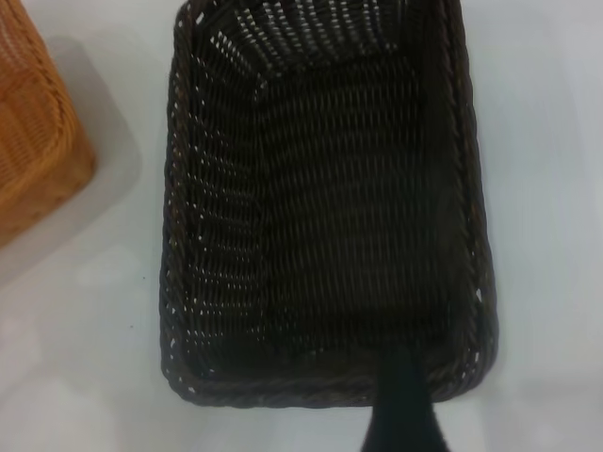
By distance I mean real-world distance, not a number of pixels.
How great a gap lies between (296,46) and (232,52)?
5.0 centimetres

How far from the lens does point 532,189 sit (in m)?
0.398

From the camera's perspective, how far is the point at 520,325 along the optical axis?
375mm

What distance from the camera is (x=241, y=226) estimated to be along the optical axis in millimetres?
410

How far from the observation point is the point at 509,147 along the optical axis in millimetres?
411

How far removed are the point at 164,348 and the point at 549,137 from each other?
29.6 cm

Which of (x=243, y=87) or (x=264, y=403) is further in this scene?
(x=243, y=87)

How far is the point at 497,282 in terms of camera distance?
1.268ft

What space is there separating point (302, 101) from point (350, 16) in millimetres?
71

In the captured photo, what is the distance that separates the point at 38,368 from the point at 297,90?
0.301 m

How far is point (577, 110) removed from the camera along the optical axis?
406 millimetres

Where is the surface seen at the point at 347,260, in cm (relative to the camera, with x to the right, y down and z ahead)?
(3.6, 2.0, 40.4)

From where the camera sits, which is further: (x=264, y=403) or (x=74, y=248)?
(x=74, y=248)

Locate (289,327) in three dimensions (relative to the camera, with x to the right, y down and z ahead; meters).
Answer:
(-0.005, 0.067, 0.403)

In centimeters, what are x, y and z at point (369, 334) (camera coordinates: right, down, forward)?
(4.9, 7.0, 38.6)

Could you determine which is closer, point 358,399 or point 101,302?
point 358,399

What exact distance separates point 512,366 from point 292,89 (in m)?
0.258

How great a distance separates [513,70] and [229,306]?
26.9cm

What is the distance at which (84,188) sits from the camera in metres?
0.490

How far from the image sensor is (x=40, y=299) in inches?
18.61

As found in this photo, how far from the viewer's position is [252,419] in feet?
1.315
